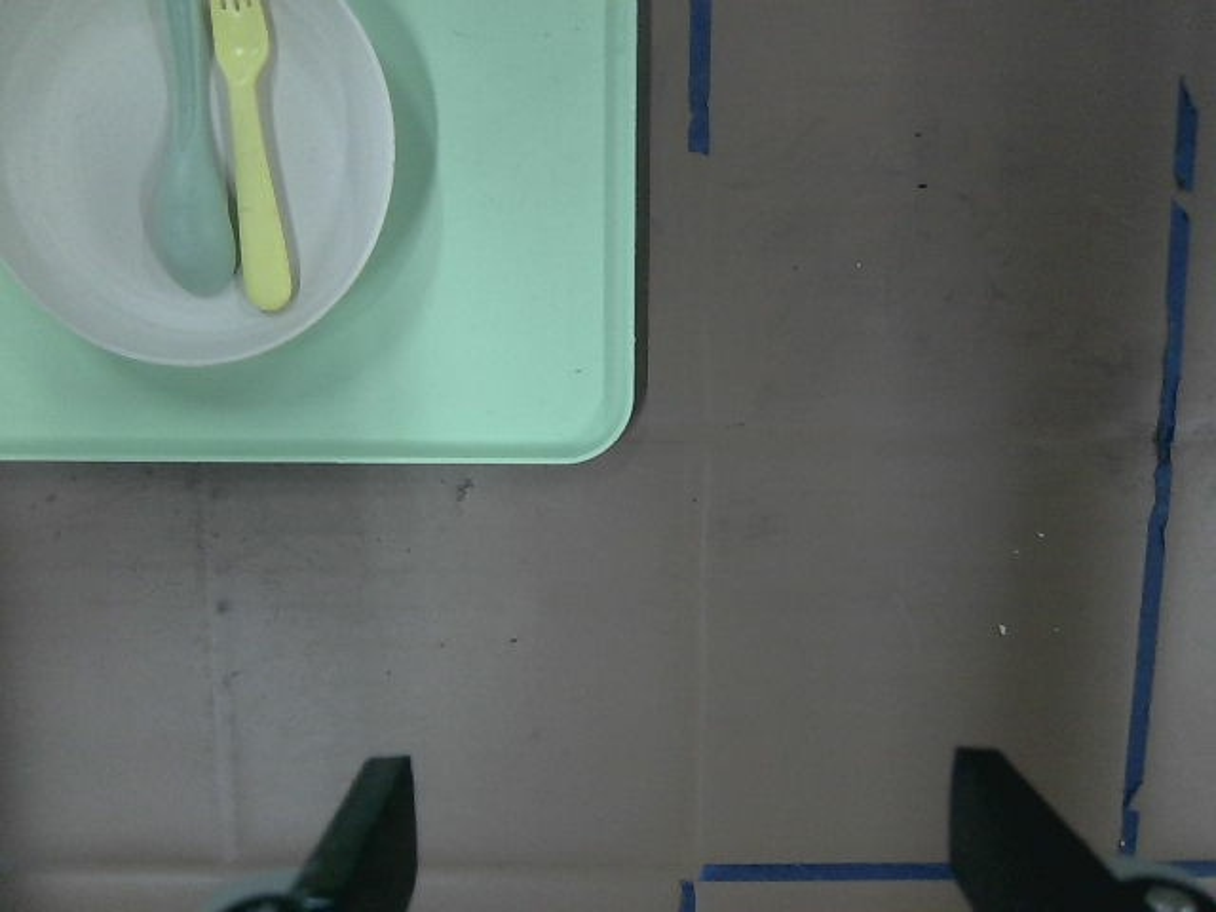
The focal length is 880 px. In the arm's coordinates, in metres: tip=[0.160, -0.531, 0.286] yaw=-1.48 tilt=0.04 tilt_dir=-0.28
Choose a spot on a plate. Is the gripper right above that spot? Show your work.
Plate: pixel (82, 61)
Spot straight below the gripper: (633, 535)
Offset right in the picture ≈ -0.252 m
Offset up in the picture ≈ 0.231 m
Picture right, in the arm's axes = (cos(yaw), sin(yaw)) = (cos(-1.48), sin(-1.48)) = (0.091, -0.996)
Picture up, in the arm's axes = (-sin(yaw), cos(yaw)) = (0.996, 0.091)
Move = offset right × picture right + offset up × picture up = -0.252 × (0.091, -0.996) + 0.231 × (0.996, 0.091) = (0.207, 0.272) m
Target = tip + move = (0.160, -0.531) + (0.207, 0.272) = (0.367, -0.259) m
Distance to move = √(0.207² + 0.272²) = 0.342 m
Lined up (within 0.02 m)? 0.342 ≥ 0.02, so no
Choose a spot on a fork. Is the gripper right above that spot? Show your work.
Fork: pixel (242, 38)
Spot straight below the gripper: (633, 535)
Offset right in the picture ≈ -0.174 m
Offset up in the picture ≈ 0.237 m
Picture right, in the arm's axes = (cos(yaw), sin(yaw)) = (cos(-1.48), sin(-1.48)) = (0.091, -0.996)
Picture up, in the arm's axes = (-sin(yaw), cos(yaw)) = (0.996, 0.091)
Move = offset right × picture right + offset up × picture up = -0.174 × (0.091, -0.996) + 0.237 × (0.996, 0.091) = (0.220, 0.195) m
Target = tip + move = (0.160, -0.531) + (0.220, 0.195) = (0.380, -0.336) m
Distance to move = √(0.220² + 0.195²) = 0.294 m
Lined up (within 0.02 m)? 0.294 ≥ 0.02, so no
